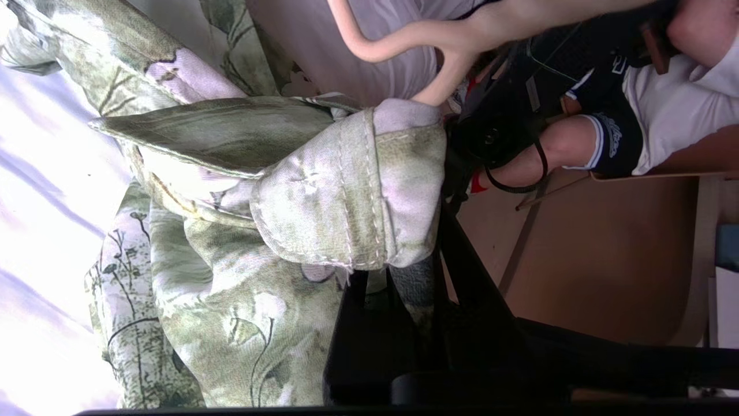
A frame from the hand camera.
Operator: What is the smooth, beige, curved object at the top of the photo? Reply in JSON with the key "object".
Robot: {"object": "hanger"}
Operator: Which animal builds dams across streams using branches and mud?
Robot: The beaver
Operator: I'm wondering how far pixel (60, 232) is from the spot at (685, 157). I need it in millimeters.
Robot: 1422
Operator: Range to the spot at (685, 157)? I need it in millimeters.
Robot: 1071
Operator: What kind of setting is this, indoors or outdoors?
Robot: Indoors, with people nearby
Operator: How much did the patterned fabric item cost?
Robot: Can't tell from the photo
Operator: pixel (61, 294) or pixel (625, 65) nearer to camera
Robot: pixel (61, 294)
